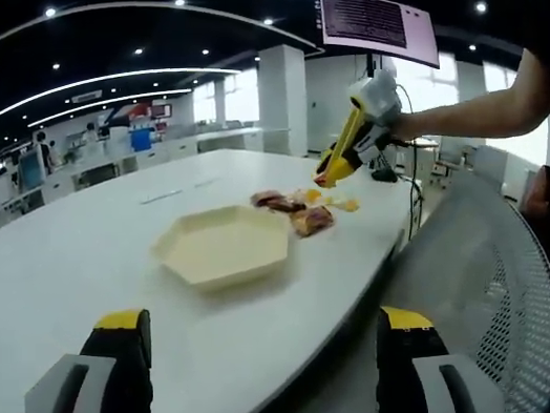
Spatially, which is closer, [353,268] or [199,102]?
[353,268]

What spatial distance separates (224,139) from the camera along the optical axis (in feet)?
11.010

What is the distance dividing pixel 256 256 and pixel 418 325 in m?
0.257

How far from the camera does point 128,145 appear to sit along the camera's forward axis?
6.856 ft

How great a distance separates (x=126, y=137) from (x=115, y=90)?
4.148 meters

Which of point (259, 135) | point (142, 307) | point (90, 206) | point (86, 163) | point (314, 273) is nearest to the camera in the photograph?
point (142, 307)

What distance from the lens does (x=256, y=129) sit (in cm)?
353.2

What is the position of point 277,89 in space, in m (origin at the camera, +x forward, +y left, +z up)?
(3.983, -0.077, 2.315)

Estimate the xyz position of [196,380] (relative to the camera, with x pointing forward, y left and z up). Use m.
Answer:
(0.142, 0.067, -0.154)

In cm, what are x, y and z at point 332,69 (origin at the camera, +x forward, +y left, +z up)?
(411.6, -129.4, 301.0)

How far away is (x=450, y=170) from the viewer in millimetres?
3136

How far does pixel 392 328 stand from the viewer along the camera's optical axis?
0.267ft

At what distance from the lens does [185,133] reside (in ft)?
12.400

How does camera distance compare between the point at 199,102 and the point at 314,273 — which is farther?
the point at 199,102

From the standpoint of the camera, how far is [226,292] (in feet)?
0.840

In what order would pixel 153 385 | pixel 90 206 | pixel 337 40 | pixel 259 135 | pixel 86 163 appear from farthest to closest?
pixel 259 135 → pixel 86 163 → pixel 337 40 → pixel 90 206 → pixel 153 385

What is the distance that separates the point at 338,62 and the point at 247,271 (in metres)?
5.108

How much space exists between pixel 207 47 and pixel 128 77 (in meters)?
2.270

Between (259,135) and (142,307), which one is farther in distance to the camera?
(259,135)

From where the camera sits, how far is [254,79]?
185.17 inches

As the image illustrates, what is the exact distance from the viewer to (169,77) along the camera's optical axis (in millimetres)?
4718

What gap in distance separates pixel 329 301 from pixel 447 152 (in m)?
4.481

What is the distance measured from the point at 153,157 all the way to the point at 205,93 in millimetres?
3869
